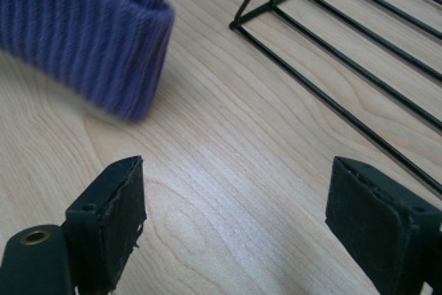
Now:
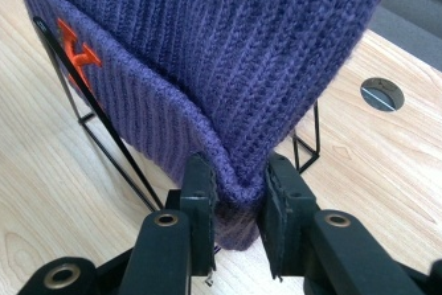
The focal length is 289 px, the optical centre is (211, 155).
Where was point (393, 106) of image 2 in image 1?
out of view
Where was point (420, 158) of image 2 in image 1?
out of view
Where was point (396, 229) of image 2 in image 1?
out of view
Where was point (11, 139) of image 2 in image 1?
hidden
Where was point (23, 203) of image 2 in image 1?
[165, 134]
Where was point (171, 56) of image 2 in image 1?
out of view
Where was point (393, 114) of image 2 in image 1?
out of view
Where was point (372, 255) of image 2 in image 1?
on the gripper
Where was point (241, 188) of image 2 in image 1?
moved
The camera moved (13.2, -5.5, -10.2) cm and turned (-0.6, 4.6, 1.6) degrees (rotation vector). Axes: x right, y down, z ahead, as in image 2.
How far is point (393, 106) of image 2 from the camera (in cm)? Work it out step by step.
In image 1: out of view, so can't triangulate
Depth by eye ≈ 32.7 cm
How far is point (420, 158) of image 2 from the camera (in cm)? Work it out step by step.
In image 1: out of view, so can't triangulate
Depth by eye ≈ 29.2 cm
